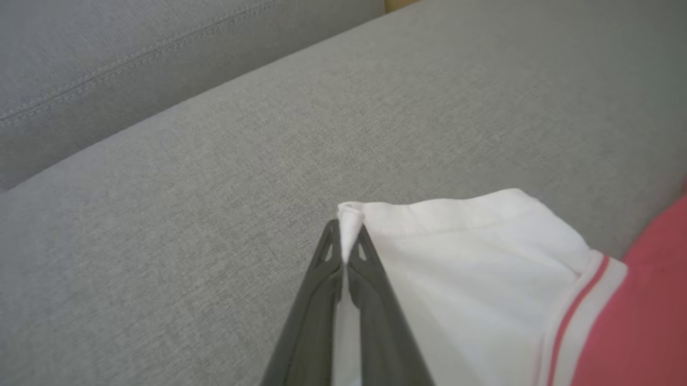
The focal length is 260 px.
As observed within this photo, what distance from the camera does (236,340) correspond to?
0.366 feet

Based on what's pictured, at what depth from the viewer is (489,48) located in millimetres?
207

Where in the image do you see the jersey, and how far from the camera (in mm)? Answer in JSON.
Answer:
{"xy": [483, 278], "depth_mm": 114}

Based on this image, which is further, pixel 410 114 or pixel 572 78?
pixel 572 78

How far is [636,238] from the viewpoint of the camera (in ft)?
0.455

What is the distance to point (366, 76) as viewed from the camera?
191 mm

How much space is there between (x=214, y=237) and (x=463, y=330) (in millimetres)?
122

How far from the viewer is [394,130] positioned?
6.50 inches

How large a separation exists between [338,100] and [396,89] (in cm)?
4.2

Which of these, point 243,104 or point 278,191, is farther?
point 243,104

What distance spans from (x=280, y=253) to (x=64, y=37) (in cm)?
31.2

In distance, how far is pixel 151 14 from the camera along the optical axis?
25.2cm

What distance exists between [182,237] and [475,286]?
0.465 feet

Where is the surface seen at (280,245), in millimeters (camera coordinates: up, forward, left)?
(-20, 130, 31)

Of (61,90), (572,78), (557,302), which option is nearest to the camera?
(557,302)

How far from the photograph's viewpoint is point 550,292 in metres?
0.112

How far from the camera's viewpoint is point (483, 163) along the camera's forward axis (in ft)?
0.505

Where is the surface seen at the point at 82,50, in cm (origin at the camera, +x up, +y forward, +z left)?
(14.6, 23.1, 24.6)
